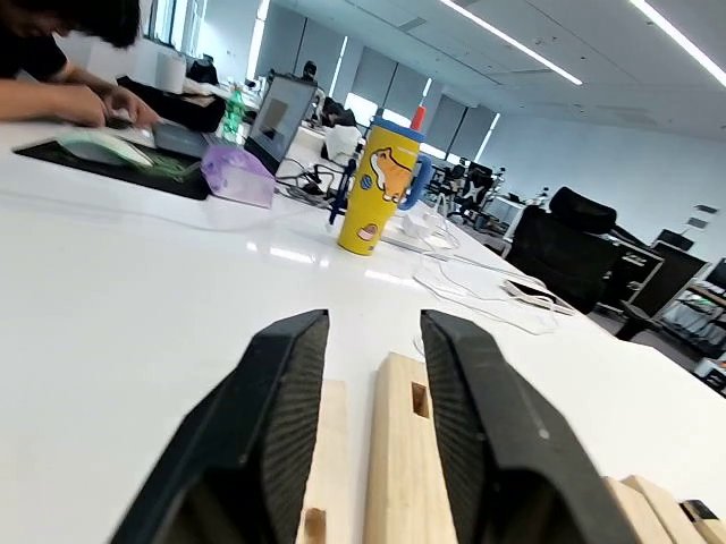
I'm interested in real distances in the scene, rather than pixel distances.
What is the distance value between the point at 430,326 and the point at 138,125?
1.002 meters

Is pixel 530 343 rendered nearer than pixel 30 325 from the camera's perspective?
No

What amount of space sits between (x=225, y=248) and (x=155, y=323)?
175 millimetres

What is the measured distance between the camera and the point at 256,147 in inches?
38.17

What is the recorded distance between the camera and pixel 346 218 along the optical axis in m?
0.576

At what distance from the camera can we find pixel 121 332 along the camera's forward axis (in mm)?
239

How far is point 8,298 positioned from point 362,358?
25.7cm

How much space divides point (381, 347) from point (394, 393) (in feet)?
0.321

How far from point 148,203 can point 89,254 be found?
0.175 m

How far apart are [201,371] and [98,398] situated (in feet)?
0.186

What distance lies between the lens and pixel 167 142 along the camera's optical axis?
2.518ft

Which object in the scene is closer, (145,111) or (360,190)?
(360,190)

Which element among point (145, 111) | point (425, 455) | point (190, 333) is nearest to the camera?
point (425, 455)

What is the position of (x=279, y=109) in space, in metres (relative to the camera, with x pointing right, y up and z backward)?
(-0.238, 0.491, -0.905)

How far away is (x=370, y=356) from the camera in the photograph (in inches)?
12.70

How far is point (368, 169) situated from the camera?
21.00 inches

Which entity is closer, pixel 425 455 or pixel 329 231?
pixel 425 455

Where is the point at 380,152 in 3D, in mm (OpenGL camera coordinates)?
(15, 218, -520)

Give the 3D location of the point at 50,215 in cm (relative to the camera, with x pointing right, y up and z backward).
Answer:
(-31.6, 8.0, -33.8)

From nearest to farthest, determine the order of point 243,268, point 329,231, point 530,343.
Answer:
point 243,268, point 530,343, point 329,231

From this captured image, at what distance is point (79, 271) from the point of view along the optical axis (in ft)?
0.920

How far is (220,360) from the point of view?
0.819 feet

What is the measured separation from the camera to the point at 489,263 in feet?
2.966
